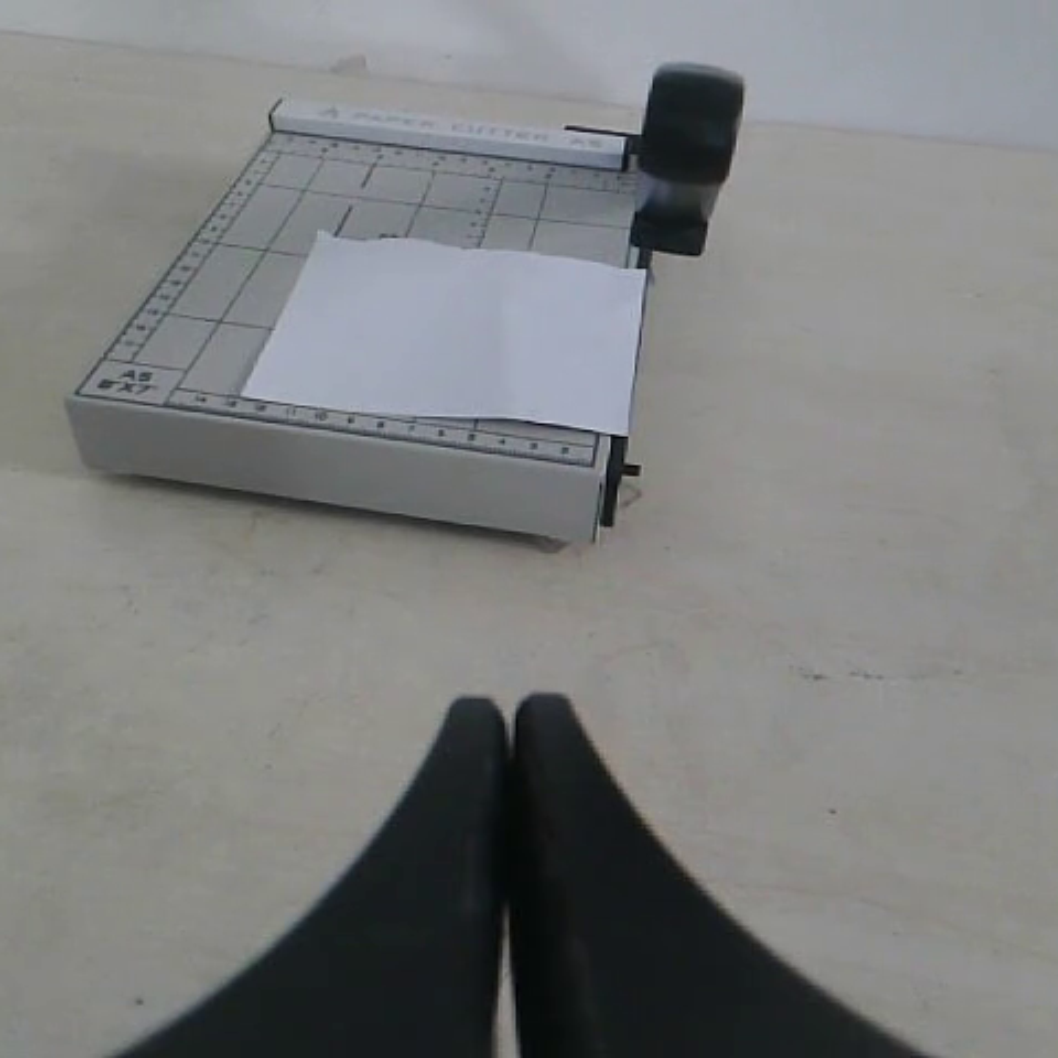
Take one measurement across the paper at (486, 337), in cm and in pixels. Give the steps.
True size ~ 12.9 cm
Edge pixels: (283, 314), (635, 354)
Size in the image = sqrt((635 - 283)**2 + (354 - 314)**2) = 354 px
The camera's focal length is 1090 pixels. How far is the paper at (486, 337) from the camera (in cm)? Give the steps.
Depth = focal length * true size / size in the image = 1090 * 12.9 / 354 = 39.7 cm
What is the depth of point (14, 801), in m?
0.292
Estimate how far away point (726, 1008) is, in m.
0.064
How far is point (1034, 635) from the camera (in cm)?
34.7
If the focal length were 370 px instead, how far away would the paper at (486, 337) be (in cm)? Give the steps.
Depth = focal length * true size / size in the image = 370 * 12.9 / 354 = 13.5 cm
